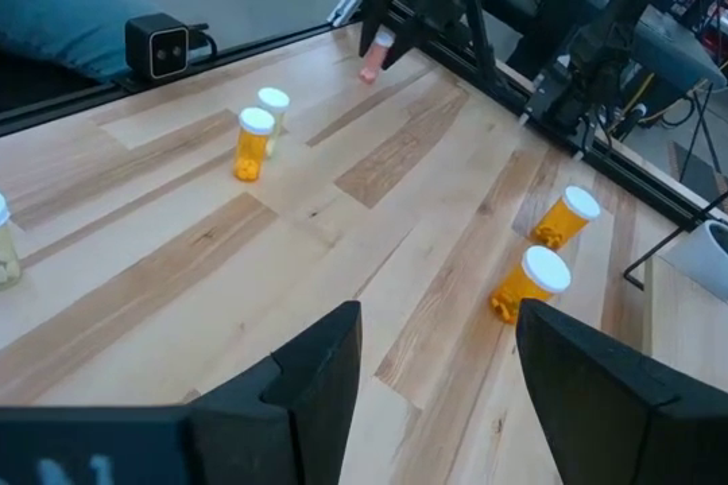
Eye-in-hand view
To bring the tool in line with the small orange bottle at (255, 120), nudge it left.
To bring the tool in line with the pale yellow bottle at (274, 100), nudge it left.
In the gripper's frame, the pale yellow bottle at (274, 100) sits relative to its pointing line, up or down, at 4.1 cm up.
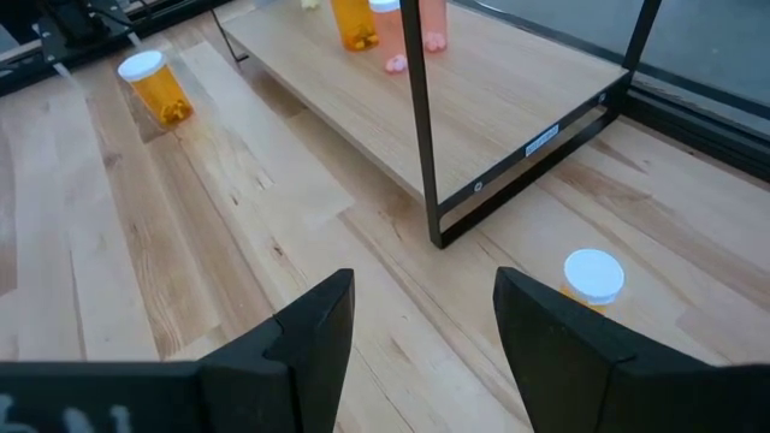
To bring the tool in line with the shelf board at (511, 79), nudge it right.
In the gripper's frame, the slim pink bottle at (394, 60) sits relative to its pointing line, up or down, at 6.5 cm up.
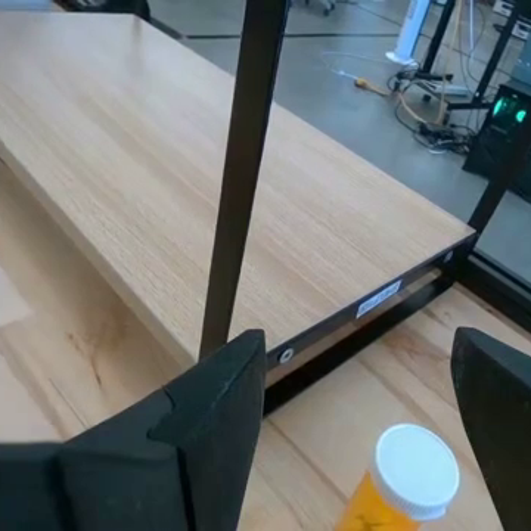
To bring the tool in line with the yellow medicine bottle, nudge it right.
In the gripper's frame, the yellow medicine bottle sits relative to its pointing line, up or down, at 5.5 cm down.
